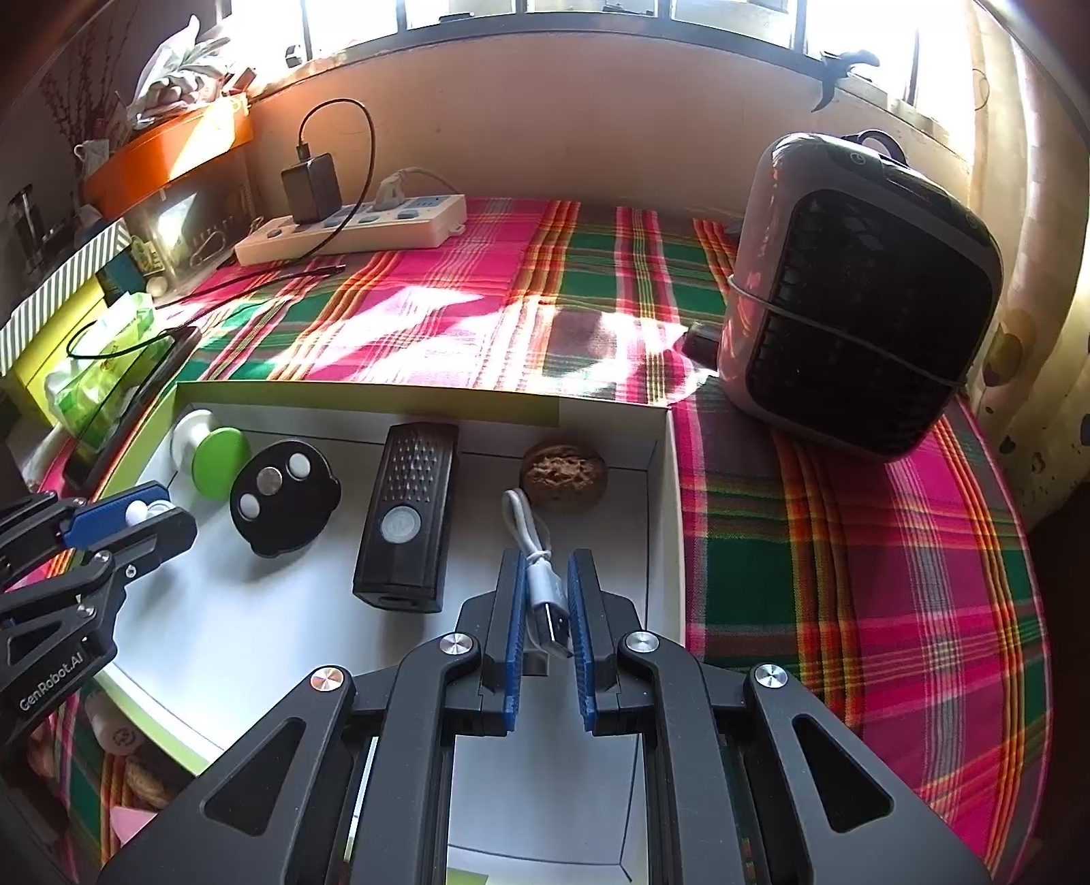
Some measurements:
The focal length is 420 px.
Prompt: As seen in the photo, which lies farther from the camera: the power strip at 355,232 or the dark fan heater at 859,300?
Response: The power strip.

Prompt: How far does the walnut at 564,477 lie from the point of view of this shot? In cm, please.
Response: 13.4 cm or so.

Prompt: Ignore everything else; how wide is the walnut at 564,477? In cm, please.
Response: Somewhere near 2.9 cm.

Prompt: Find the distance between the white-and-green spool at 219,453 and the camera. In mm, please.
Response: Approximately 141 mm.

